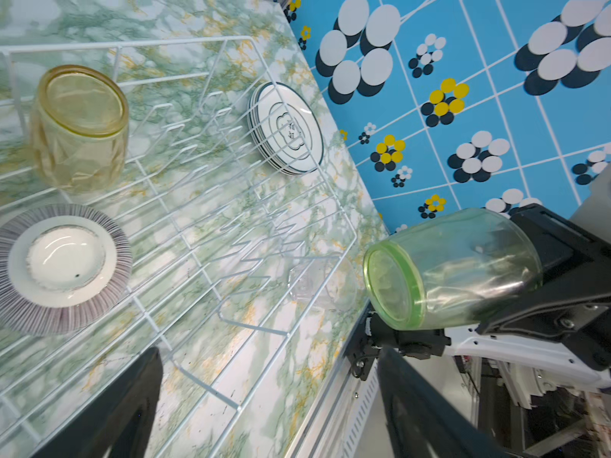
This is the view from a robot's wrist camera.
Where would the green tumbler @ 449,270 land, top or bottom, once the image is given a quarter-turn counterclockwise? top
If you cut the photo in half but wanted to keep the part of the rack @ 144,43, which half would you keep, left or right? left
